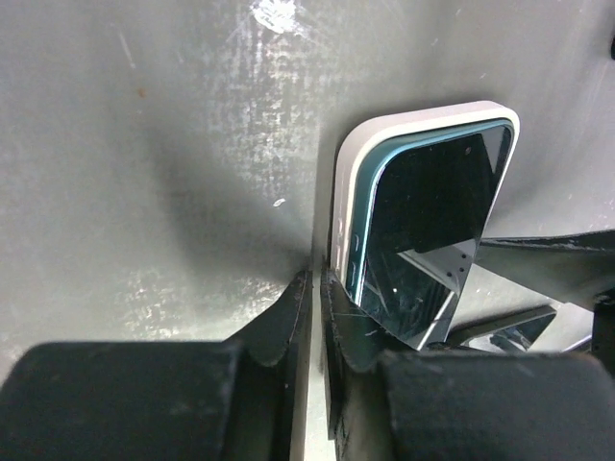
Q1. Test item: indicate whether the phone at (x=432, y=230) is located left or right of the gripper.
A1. Going by the photo, right.

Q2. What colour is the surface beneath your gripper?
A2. Grey

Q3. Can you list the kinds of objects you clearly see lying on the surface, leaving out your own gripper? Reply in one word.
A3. Phone

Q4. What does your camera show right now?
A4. A phone with a dark screen and a pale pinkish-white outer edge lies on a scuffed grey surface by my black gripper, with another dark, shiny object partly visible at the lower right.

